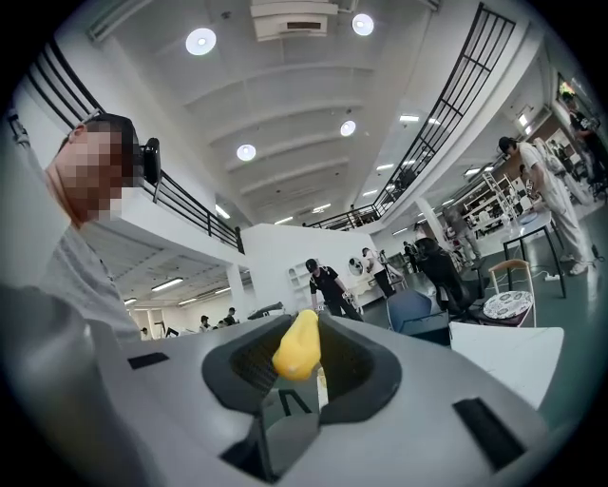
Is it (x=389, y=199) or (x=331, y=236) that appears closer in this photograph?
(x=331, y=236)

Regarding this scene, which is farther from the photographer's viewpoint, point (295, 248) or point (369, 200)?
point (369, 200)

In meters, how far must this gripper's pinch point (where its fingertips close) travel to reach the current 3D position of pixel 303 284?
3.869

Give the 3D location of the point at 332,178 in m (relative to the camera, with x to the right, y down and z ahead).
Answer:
(1.438, -3.471, 7.128)

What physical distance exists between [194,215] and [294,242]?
2678mm

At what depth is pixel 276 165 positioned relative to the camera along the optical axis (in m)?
5.384

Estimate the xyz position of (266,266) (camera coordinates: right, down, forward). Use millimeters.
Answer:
(-1116, 667, 4059)

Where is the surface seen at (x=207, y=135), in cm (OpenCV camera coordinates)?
(-293.6, -327.2, 321.4)

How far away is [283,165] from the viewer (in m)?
5.507

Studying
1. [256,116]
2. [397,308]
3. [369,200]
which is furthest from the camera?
[369,200]

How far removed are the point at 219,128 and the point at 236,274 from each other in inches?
167.95

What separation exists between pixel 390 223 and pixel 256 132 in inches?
236.96

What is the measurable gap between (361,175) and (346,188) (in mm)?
1885

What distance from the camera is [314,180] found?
22.605 feet

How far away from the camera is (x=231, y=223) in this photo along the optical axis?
648.0cm

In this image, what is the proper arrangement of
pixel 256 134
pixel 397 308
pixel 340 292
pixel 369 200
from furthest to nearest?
pixel 369 200 > pixel 256 134 > pixel 340 292 > pixel 397 308

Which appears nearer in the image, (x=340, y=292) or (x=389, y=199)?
(x=340, y=292)

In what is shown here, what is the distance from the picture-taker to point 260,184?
233.54 inches

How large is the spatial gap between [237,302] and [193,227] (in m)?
1.881

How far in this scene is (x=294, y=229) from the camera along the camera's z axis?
4336mm

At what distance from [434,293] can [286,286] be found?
3.599 meters

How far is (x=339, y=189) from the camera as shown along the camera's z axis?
8.239 m

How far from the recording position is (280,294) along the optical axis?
3.802 metres

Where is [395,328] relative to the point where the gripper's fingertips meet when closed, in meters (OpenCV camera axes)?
(0.769, 0.658, 0.875)

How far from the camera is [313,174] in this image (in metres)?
6.508

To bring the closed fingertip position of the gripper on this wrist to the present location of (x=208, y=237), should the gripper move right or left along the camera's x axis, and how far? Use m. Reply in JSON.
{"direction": "left", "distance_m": 1.884}

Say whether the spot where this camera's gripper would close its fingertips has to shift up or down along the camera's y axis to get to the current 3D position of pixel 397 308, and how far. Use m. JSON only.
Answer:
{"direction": "down", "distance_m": 0.517}
